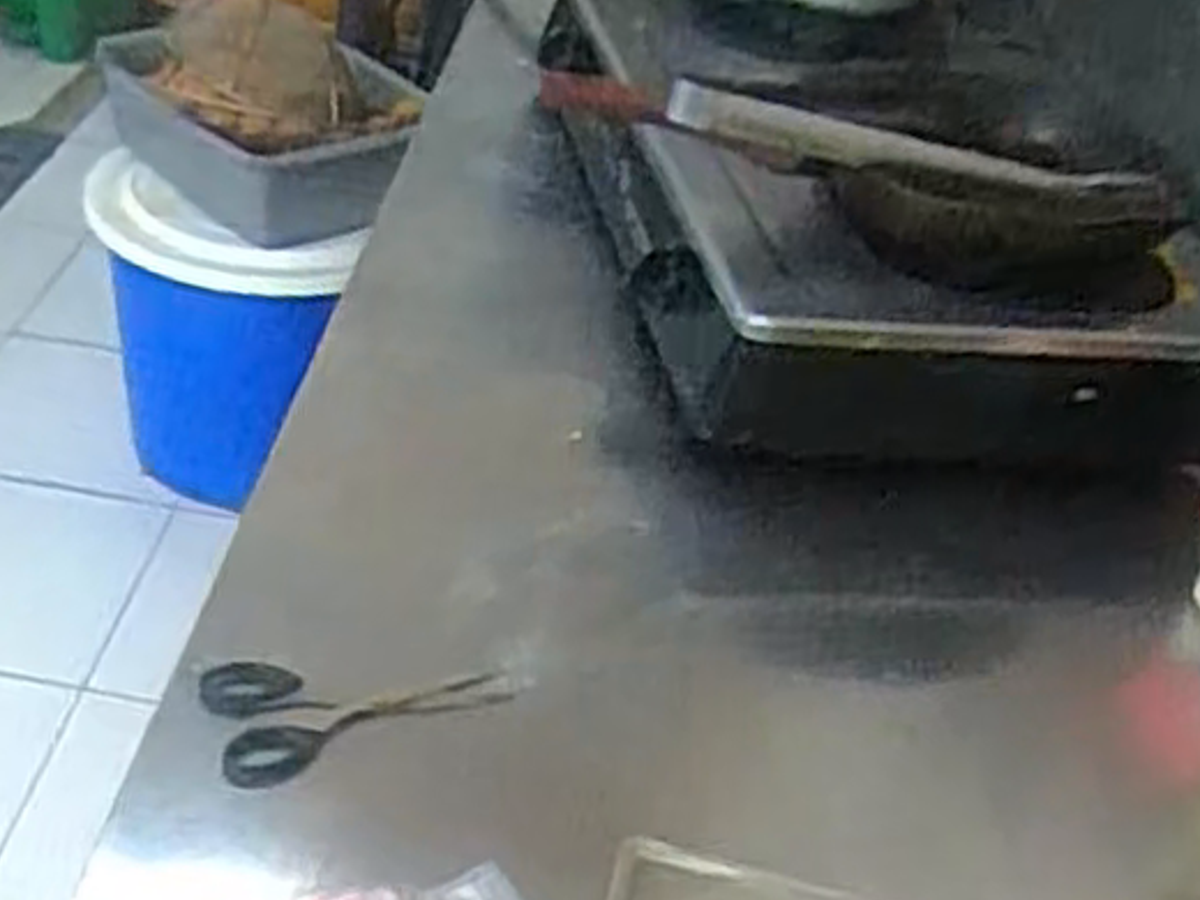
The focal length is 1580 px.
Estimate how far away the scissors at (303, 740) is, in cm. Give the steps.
Edges: (195, 689), (525, 689)
Actual size across the view ≈ 16.5 cm
Size in the image = 525 − 195 = 330 px
Depth = focal length × actual size / size in the image = 1580 × 16.5 / 330 = 79.0 cm
